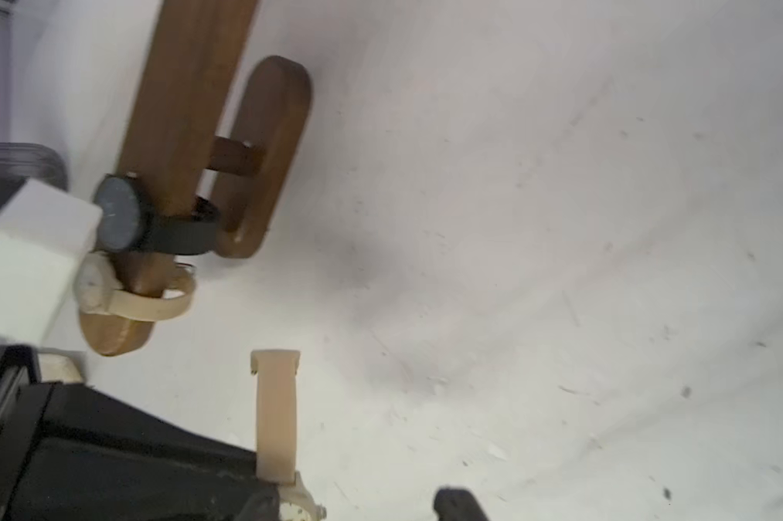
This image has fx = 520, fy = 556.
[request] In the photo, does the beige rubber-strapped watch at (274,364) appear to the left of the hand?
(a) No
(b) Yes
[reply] b
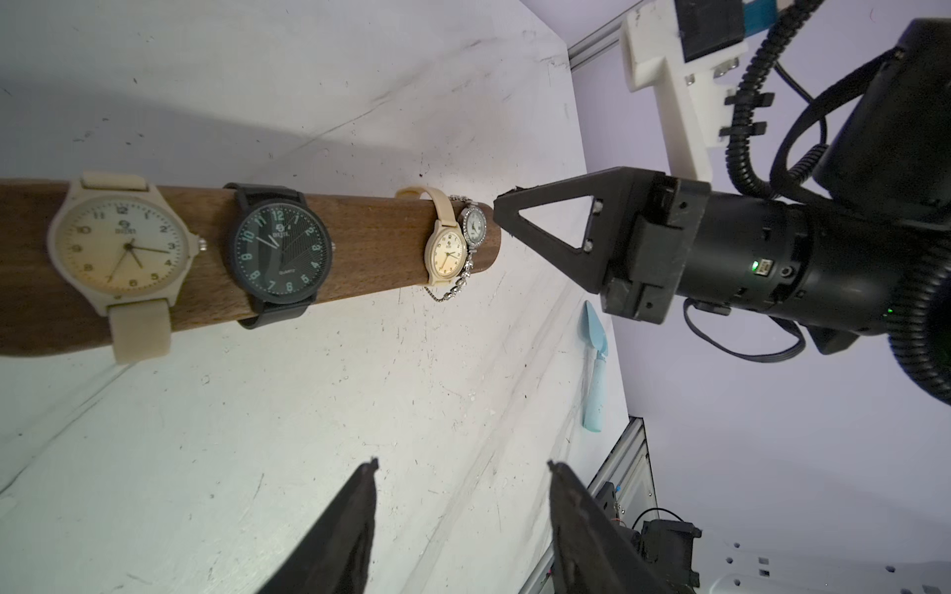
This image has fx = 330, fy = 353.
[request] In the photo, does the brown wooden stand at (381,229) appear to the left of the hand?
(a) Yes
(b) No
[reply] a
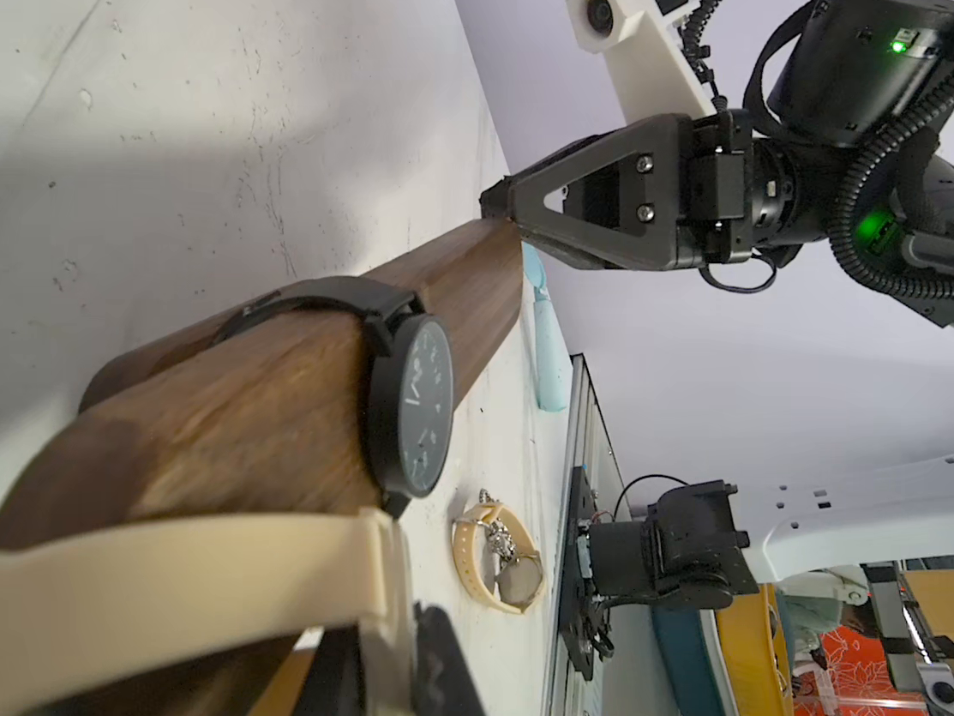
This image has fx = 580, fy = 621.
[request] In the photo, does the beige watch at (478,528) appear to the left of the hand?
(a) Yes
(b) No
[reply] b
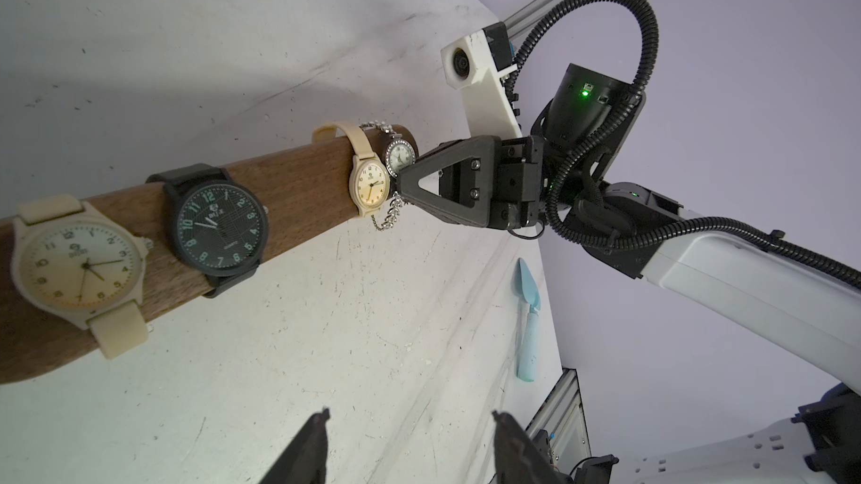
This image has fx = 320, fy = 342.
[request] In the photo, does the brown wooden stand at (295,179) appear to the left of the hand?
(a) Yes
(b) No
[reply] a
